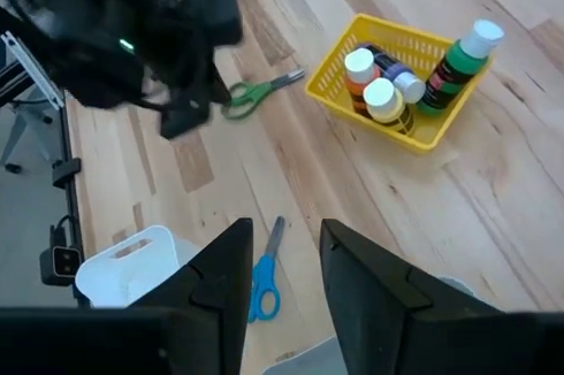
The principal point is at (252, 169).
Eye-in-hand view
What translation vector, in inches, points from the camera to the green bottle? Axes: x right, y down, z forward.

[7.6, -3.8, 13.3]

